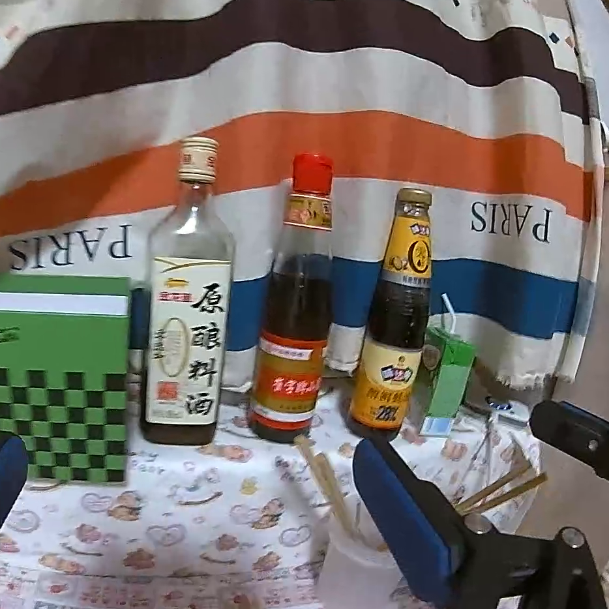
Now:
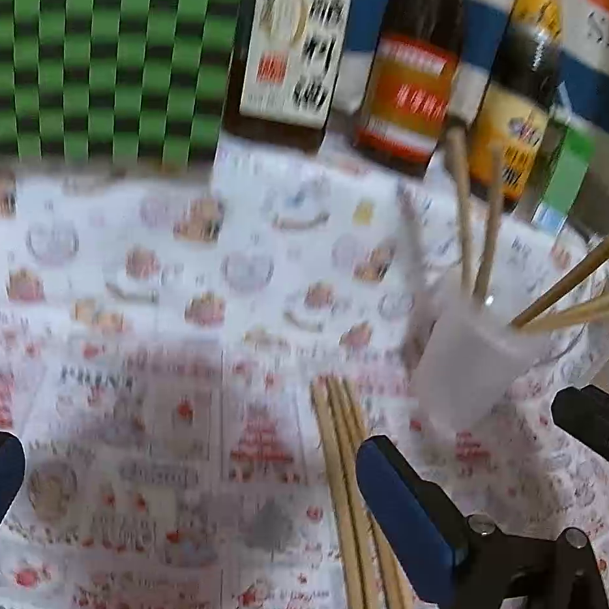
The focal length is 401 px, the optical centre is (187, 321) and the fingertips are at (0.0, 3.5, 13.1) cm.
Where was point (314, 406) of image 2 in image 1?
out of view
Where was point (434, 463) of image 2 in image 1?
out of view
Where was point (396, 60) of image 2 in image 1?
[271, 354]
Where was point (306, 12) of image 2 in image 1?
[189, 342]
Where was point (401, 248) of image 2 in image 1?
[288, 500]
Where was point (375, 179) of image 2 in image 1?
[256, 460]
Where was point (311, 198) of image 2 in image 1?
[205, 485]
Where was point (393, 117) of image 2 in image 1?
[271, 404]
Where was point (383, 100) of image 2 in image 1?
[262, 391]
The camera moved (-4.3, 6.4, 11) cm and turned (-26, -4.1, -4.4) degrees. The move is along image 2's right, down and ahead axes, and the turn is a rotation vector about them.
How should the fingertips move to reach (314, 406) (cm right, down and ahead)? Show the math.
Match in image 1: out of view, so can't triangulate
Depth by eye ≈ 26.7 cm
Right of the camera ≈ 8.9 cm
Down from the camera ≈ 6.0 cm
From the fingertips = (right, down, depth) - fingertips = (8.9, 6.0, 26.7) - (0.0, 3.5, 13.1) = (8.9, 2.5, 13.6) cm
Between the fingers? no
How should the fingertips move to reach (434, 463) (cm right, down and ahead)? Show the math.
Match in image 1: out of view, so can't triangulate
Depth by eye ≈ 23.2 cm
Right of the camera ≈ 17.5 cm
Down from the camera ≈ 10.0 cm
From the fingertips = (right, down, depth) - fingertips = (17.5, 10.0, 23.2) - (0.0, 3.5, 13.1) = (17.5, 6.5, 10.1) cm
Between the fingers? no
